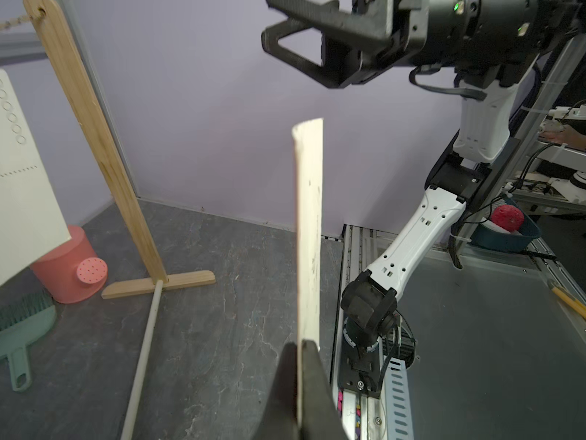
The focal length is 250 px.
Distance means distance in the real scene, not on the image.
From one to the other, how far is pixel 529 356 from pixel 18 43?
3.796 feet

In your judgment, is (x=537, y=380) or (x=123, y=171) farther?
(x=537, y=380)

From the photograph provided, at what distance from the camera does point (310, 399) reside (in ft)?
0.223

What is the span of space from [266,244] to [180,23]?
49.5 centimetres

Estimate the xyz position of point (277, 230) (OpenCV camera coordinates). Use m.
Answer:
(-0.043, 0.027, 0.705)

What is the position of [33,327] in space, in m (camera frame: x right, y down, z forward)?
(-0.474, 0.183, 0.455)

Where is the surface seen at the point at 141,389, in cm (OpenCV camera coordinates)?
(-24.2, 25.2, 39.7)

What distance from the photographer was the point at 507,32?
0.550 ft

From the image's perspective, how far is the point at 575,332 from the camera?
0.520 metres

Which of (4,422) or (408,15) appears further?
(4,422)

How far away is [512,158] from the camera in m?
0.499

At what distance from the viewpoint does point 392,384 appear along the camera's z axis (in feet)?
1.412

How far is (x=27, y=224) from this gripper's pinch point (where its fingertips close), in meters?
0.271

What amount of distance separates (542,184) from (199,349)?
1273 millimetres

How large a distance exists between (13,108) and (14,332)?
461 millimetres

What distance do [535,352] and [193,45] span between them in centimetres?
91.3

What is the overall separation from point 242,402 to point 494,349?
19.03 inches

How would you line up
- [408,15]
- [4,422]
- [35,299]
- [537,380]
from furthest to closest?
1. [35,299]
2. [537,380]
3. [4,422]
4. [408,15]

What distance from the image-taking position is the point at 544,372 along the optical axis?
1.501 feet

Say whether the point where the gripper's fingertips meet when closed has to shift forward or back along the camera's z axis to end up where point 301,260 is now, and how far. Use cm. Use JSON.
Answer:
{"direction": "back", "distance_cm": 2.1}

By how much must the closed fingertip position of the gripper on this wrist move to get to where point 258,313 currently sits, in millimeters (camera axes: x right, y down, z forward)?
(-72, 131, 416)

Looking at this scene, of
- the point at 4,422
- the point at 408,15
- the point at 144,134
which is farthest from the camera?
the point at 144,134

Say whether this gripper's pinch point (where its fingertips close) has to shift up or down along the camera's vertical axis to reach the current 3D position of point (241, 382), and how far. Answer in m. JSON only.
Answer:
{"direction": "down", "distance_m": 0.205}

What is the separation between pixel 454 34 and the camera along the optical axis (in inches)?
6.42

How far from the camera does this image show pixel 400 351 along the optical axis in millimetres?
468

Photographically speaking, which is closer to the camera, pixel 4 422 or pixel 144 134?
pixel 4 422

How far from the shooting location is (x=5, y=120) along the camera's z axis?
192 mm
